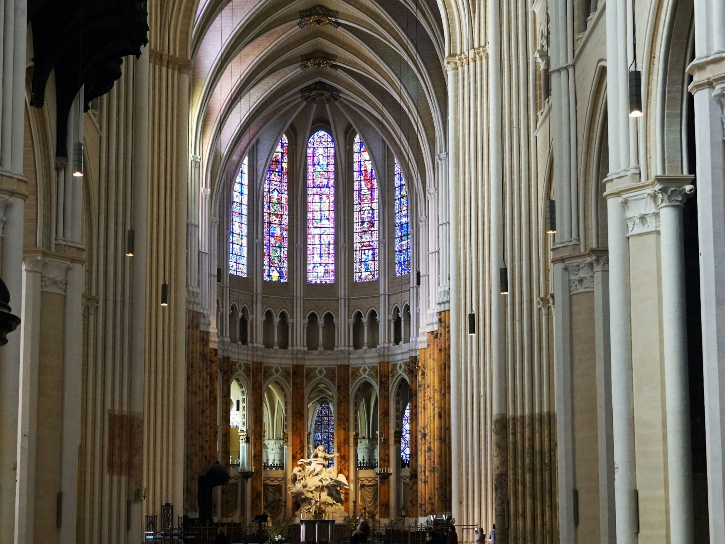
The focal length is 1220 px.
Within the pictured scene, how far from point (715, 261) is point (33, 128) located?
12.1 metres

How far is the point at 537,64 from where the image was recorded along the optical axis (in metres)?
27.5

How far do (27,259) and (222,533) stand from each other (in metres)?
9.74

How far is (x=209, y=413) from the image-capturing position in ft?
150

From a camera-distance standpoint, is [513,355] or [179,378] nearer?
[513,355]

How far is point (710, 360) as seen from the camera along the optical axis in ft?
43.0

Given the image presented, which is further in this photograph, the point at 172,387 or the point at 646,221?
the point at 172,387

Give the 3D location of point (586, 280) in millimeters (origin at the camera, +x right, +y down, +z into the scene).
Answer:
(3826, 143, 21097)

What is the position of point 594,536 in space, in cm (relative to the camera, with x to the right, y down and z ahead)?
(398, 454, 2112)

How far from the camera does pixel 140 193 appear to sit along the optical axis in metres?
27.6

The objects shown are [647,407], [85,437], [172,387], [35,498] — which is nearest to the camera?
[647,407]

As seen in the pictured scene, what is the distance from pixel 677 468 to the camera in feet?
50.7

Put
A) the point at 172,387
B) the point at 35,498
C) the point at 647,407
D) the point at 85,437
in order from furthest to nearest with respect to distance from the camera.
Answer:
the point at 172,387 > the point at 85,437 > the point at 35,498 > the point at 647,407

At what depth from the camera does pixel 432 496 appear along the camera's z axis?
153ft

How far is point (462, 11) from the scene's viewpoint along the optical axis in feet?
115

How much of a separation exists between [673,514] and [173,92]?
22446mm

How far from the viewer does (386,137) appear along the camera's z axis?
181 feet

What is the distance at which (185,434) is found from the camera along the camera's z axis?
42.0 metres

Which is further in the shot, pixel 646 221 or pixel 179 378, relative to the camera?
pixel 179 378

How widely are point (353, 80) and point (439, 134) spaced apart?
25.1 ft

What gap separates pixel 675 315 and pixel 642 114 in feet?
8.54

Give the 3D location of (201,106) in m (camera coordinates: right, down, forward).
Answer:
(-5.99, -6.14, 45.31)

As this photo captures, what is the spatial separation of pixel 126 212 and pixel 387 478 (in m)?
28.8
